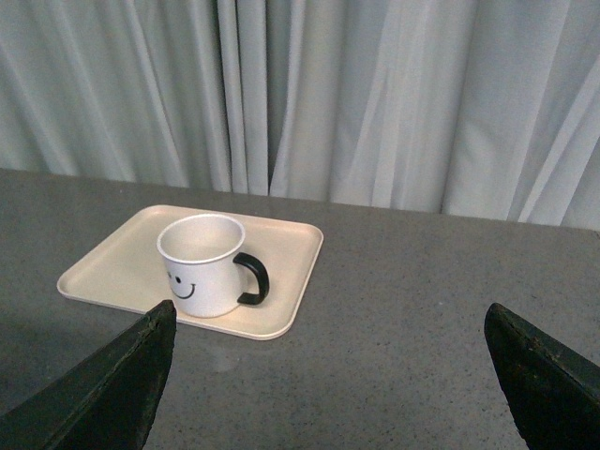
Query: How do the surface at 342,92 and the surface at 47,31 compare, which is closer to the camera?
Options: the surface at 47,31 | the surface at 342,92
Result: the surface at 342,92
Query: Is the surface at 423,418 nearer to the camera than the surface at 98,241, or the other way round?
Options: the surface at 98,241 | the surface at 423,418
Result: the surface at 423,418
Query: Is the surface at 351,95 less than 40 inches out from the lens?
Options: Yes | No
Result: Yes
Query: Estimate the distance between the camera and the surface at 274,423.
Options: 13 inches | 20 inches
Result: 13 inches
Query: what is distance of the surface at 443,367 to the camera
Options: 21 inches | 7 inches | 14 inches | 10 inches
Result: 14 inches
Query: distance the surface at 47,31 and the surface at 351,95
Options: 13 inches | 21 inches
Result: 21 inches
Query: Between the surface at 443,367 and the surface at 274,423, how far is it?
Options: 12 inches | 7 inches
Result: 7 inches
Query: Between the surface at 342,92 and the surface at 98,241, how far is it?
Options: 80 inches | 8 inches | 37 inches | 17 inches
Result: 17 inches
